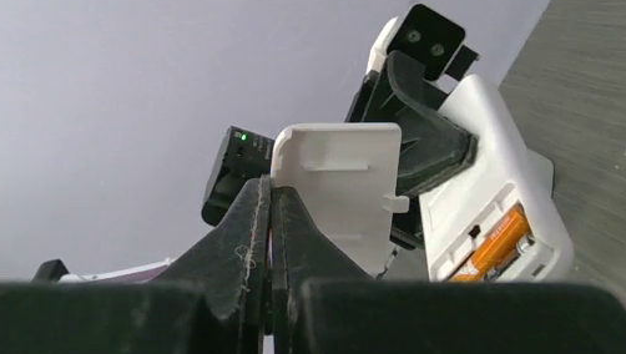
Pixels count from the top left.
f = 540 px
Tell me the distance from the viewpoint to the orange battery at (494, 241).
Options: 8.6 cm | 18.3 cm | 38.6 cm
18.3 cm
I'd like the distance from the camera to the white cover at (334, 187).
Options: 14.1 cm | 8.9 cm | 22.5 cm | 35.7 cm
14.1 cm
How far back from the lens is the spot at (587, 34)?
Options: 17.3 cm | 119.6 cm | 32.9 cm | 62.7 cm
62.7 cm
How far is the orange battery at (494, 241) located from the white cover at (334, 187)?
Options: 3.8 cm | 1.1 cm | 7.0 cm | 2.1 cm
7.0 cm
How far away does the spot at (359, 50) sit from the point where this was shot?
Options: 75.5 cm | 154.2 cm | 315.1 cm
75.5 cm
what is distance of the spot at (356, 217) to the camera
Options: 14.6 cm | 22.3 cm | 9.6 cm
14.6 cm
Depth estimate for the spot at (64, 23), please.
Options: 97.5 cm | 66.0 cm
66.0 cm
